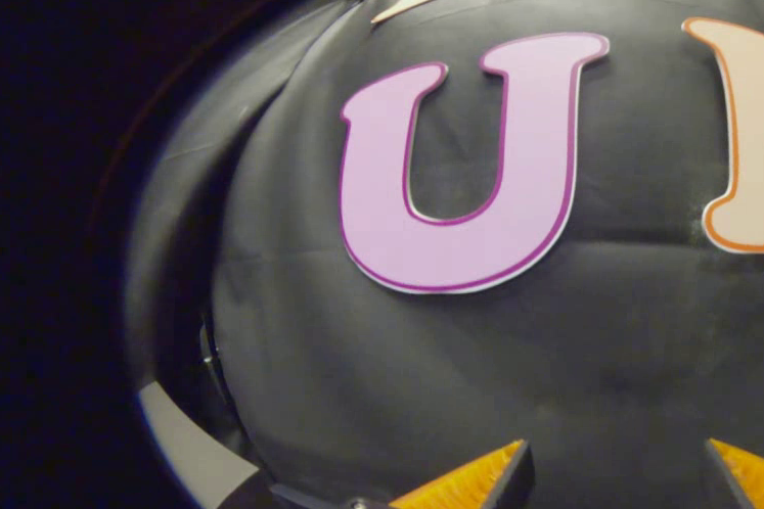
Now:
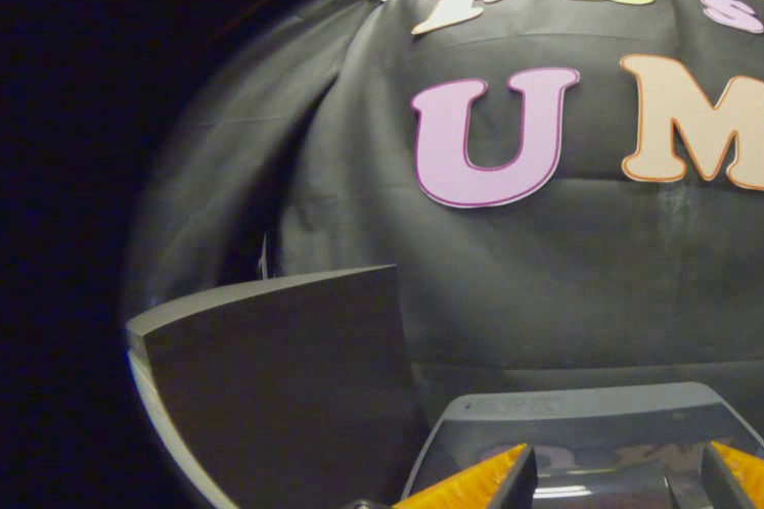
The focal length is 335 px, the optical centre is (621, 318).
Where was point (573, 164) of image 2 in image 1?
[602, 213]
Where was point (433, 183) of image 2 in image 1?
[362, 245]
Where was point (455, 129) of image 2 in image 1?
[395, 146]
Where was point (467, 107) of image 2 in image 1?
[414, 109]
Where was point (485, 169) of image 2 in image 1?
[440, 221]
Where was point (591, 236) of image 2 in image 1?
[638, 352]
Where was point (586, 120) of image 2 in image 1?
[624, 126]
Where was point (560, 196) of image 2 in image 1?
[580, 277]
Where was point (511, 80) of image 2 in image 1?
[488, 57]
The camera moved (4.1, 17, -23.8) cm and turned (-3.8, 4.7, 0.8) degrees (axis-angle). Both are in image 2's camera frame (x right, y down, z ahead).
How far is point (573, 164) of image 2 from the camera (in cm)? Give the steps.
Same point in image 1: (602, 213)
Lens distortion: too large to triangulate
Depth ≈ 49.8 cm
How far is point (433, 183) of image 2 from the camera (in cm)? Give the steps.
Same point in image 1: (362, 245)
Lens distortion: too large to triangulate
Depth ≈ 46.6 cm
